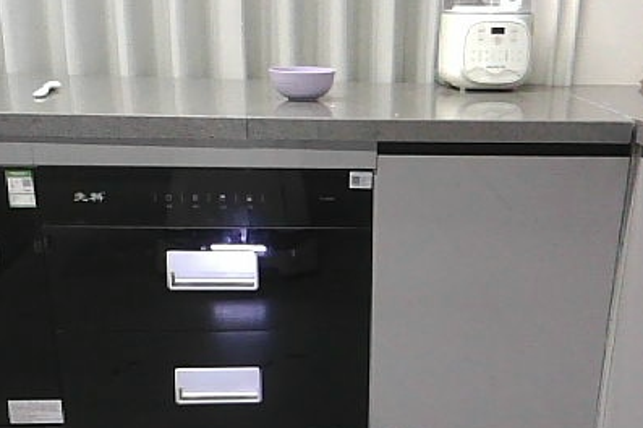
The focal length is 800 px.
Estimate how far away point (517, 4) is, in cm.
178.3
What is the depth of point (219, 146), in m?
1.398
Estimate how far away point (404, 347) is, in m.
1.560
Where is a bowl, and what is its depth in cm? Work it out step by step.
Location: (302, 85)
Endpoints: (274, 84), (331, 84)
Apparent span = 331 - 274 = 57 px
True span: about 11.0 cm
Distance = focal length * true span / apparent span = 800 * 11.0 / 57 = 154.4 cm
